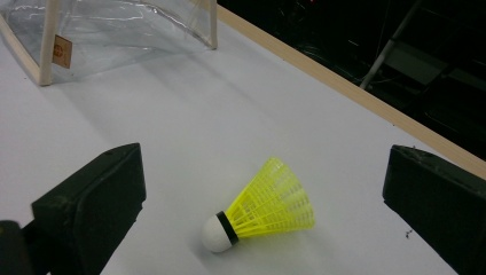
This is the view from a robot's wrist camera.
Q: Can you estimate how wide the small tan label at column 61, row 50 actually is?
A: 1.9 cm.
Q: Given the small tan label at column 61, row 50 and the shuttlecock at column 266, row 206, return the one farther from the camera.
A: The small tan label.
Q: Measure the small tan label at column 61, row 50 for me, longest side.
A: 2.9 cm.
